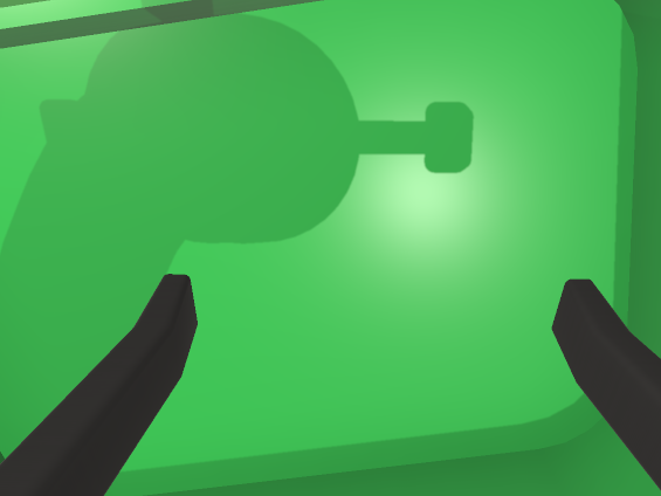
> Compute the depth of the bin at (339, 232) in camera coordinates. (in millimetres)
about 224 mm
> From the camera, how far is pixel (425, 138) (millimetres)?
about 211 mm
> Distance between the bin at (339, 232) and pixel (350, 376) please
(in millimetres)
about 65 mm
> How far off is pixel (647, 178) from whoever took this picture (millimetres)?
about 207 mm
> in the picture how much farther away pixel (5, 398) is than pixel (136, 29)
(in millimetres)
about 51 mm
